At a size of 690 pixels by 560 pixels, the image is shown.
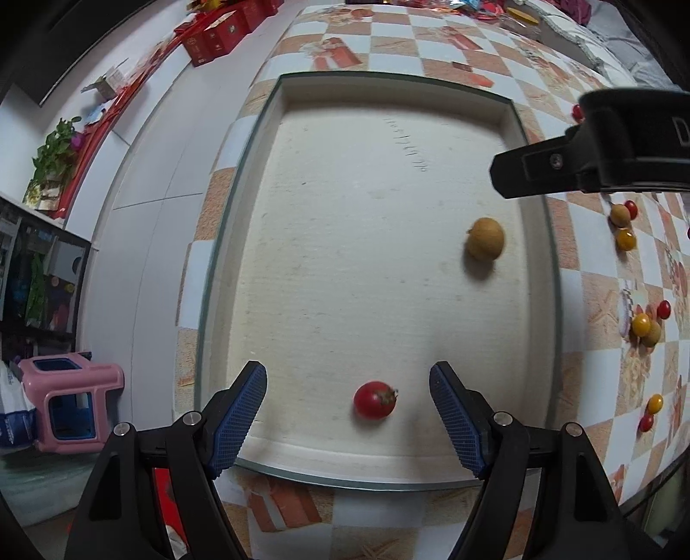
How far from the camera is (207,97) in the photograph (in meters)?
0.998

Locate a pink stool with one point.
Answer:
(64, 400)

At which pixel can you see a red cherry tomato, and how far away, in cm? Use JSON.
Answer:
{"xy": [374, 399], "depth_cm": 13.7}

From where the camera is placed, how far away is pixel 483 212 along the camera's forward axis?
17.0cm

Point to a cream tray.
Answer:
(456, 467)

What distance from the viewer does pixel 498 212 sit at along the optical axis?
170 millimetres

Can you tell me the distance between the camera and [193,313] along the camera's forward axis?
0.558ft

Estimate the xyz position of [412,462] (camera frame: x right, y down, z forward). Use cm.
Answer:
(4.0, 10.6, 13.9)

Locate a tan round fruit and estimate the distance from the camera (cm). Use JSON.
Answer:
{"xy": [484, 244], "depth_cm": 14.3}

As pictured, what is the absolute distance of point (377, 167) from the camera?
18.0 centimetres

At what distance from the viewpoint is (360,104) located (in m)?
0.195

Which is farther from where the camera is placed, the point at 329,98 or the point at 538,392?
the point at 329,98

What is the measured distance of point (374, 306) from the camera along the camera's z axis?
0.161 metres

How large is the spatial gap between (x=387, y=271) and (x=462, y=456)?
117 mm

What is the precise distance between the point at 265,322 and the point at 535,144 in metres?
0.171

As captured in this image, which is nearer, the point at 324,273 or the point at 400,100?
the point at 324,273

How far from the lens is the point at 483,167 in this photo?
0.582 ft

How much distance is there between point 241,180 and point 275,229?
0.042 m

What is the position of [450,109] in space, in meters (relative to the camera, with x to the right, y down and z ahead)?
(0.094, -0.170, 0.188)

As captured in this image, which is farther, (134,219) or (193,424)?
(134,219)

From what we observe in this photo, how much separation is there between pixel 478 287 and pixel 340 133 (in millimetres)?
159
